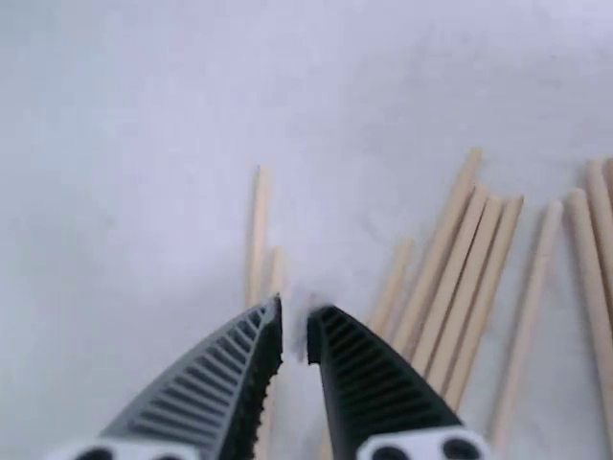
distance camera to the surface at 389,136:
18.1cm.
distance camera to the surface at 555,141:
17.0cm.
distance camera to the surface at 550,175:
16.8cm.
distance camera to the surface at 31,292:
19.8cm.
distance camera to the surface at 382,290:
17.6cm.
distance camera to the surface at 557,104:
17.1cm.
